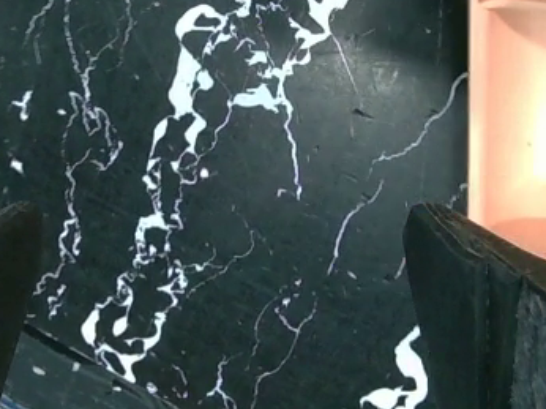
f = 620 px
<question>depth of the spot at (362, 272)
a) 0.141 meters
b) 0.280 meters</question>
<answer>b)</answer>
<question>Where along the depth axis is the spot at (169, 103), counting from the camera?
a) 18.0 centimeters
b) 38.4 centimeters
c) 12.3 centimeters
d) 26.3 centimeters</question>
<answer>d)</answer>
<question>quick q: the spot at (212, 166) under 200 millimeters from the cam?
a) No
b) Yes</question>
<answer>a)</answer>
